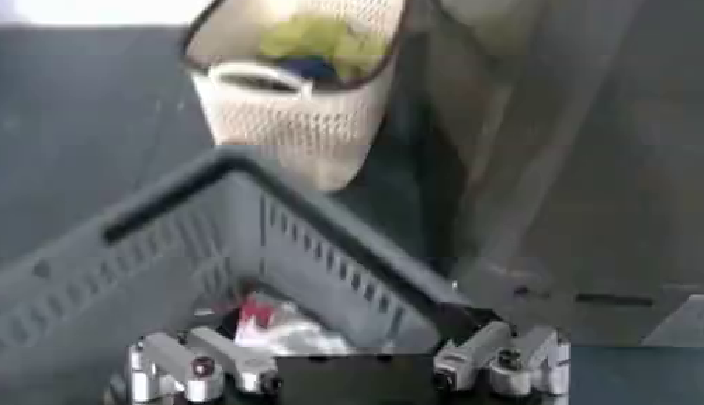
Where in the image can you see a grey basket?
(225, 246)

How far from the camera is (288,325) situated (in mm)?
578

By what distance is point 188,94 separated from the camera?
3.727ft

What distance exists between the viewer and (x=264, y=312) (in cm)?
59.2

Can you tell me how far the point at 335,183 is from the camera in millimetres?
845
